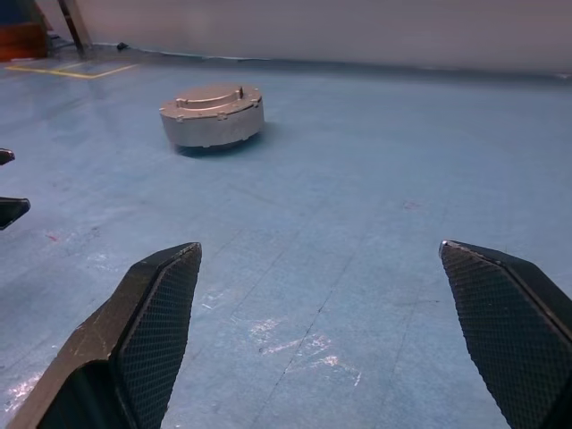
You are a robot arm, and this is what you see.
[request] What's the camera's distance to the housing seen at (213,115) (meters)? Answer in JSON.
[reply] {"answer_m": 0.298}
